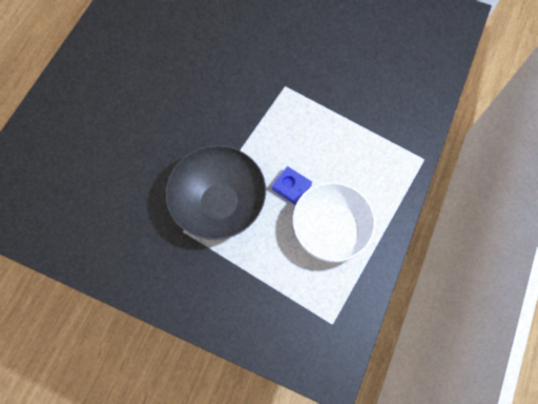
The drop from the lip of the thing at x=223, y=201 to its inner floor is 7.3 centimeters.
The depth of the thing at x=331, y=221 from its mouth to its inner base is 7.5 centimeters.
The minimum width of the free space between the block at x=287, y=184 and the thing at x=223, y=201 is 3.3 centimeters.
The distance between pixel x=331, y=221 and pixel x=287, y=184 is 14.4 centimeters.
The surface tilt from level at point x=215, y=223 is 30°.
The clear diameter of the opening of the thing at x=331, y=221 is 18.3 centimeters.
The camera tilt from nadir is 20°.
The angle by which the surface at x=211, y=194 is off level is 0°.
